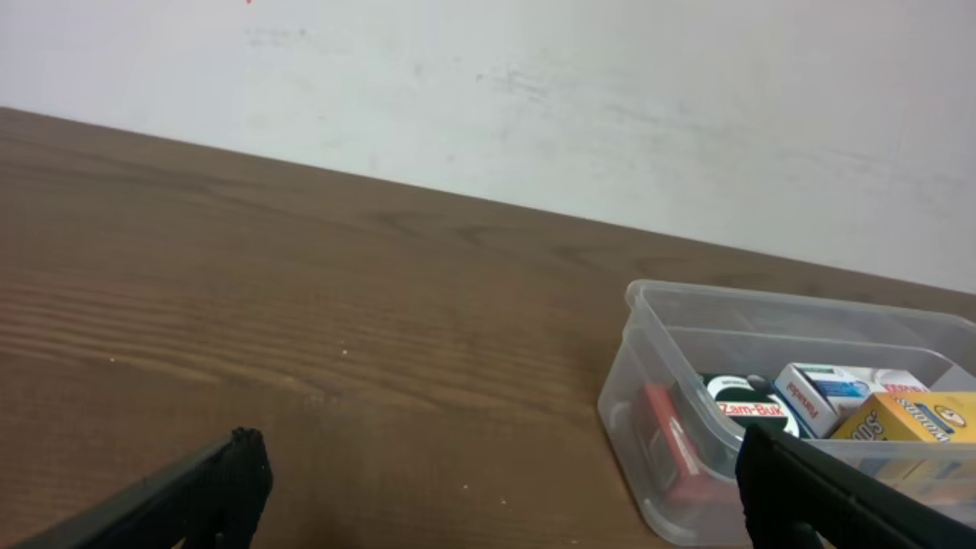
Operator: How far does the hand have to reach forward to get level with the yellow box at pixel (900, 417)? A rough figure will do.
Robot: 15 centimeters.
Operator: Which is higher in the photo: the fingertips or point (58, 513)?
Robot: In the photo, the fingertips appear higher than point (58, 513).
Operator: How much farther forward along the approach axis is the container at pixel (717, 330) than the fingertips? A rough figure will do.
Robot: Estimated 23 centimeters.
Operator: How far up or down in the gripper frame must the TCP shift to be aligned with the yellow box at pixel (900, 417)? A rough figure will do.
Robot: Move the gripper 12 centimeters down.
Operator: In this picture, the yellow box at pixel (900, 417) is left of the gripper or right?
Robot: My answer: right.
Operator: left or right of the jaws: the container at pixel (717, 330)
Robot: Looks like right.
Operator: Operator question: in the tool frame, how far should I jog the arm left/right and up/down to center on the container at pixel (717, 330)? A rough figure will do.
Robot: Move 16 centimeters right and 12 centimeters down.
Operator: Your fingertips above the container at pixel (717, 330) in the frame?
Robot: No.
